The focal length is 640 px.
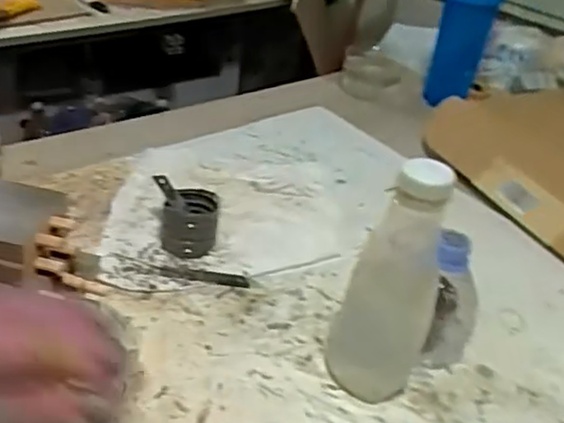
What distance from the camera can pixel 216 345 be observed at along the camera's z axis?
62.7 centimetres

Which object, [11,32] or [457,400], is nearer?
[457,400]

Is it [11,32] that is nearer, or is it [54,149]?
[54,149]

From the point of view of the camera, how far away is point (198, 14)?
1.640 metres

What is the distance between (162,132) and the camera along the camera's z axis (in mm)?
999

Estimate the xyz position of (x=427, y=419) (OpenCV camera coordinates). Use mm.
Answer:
(127, 185, 593)

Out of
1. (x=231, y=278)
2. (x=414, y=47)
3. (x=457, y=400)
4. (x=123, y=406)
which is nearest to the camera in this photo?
(x=123, y=406)

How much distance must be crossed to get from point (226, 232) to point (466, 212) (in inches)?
12.56

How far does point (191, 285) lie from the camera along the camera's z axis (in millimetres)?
694

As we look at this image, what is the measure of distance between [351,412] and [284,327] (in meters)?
0.116

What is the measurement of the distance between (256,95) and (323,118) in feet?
0.509

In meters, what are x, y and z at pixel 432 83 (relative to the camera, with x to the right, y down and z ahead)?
(0.248, -0.216, 1.130)

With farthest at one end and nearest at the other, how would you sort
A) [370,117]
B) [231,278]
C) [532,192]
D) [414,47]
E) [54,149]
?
[414,47]
[370,117]
[54,149]
[532,192]
[231,278]

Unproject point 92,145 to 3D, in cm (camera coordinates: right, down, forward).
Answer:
(-29.3, -10.3, 95.6)

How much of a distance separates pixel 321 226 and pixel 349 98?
43.0 cm

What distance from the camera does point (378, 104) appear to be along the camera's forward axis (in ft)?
3.808

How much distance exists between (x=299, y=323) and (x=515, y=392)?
0.209 meters

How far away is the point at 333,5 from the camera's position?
1725 millimetres

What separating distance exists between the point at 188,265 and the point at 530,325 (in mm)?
369

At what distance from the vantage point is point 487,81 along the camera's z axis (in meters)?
1.191

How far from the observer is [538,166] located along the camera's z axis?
35.95 inches

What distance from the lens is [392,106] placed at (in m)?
1.164
